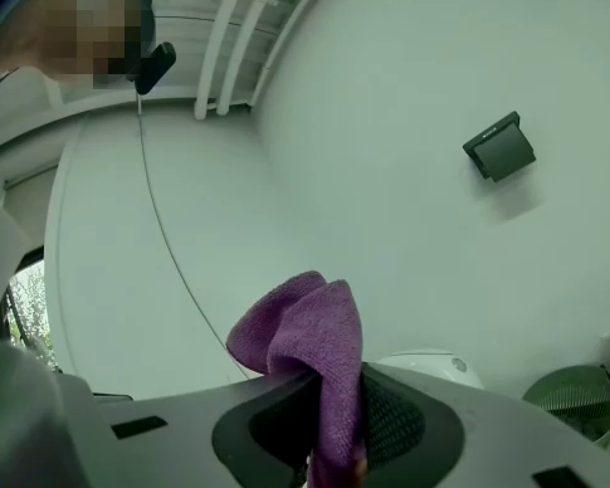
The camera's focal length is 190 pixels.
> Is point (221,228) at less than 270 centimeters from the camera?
Yes.
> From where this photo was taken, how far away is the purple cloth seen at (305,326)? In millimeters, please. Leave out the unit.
98
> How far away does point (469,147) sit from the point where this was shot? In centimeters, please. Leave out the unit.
38.9
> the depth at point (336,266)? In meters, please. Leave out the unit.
1.101
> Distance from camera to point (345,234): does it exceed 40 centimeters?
Yes.
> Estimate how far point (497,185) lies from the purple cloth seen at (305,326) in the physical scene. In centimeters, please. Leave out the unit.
69.7
